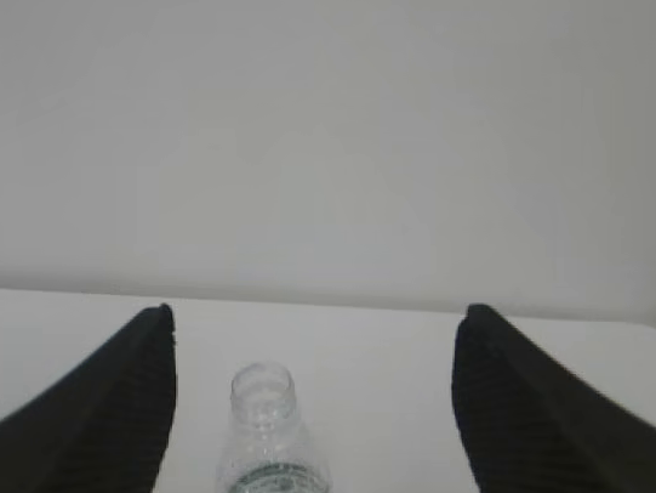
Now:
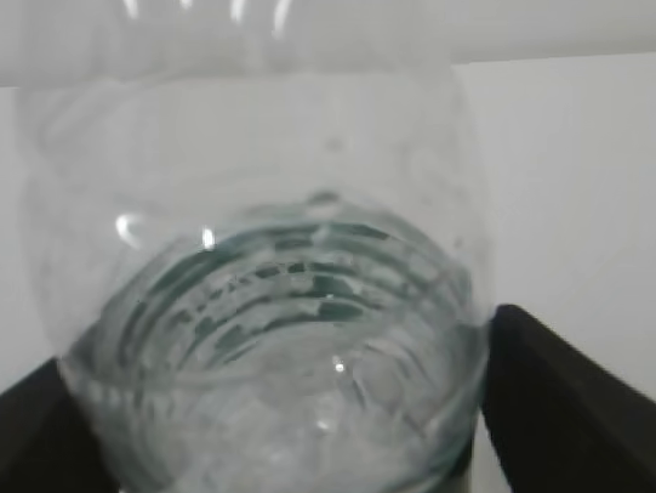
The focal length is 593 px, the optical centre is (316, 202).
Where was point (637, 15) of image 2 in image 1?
[476, 296]
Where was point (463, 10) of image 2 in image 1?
[380, 283]
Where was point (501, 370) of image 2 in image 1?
on the gripper
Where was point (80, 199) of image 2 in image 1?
hidden
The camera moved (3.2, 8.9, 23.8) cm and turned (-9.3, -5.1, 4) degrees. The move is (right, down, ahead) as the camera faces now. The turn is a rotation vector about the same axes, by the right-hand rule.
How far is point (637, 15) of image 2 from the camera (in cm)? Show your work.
In image 1: (476, 296)
Lens distortion: small
Corrected for the turn = (476, 296) rotated by (9.3, 5.1, -4) degrees = (535, 187)
Parallax in y = 187 - 15 = 172 px
Pixels from centre = 187 - 202 = -15 px
Depth = (focal length * move down - pixels from centre * move ahead) / parallax = (593 * 8.9 - (-15) * 23.8) / 172 = (5277.7 - (-357)) / 172 = 5634.7 / 172 = 32.8 cm
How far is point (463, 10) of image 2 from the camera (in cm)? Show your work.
In image 1: (380, 283)
Lens distortion: small
Corrected for the turn = (380, 283) rotated by (9.3, 5.1, -4) degrees = (436, 180)
Parallax in y = 180 - 10 = 170 px
Pixels from centre = 180 - 202 = -22 px
Depth = (focal length * move down - pixels from centre * move ahead) / parallax = (593 * 8.9 - (-22) * 23.8) / 170 = (5277.7 - (-523.6)) / 170 = 5801.3 / 170 = 34.1 cm
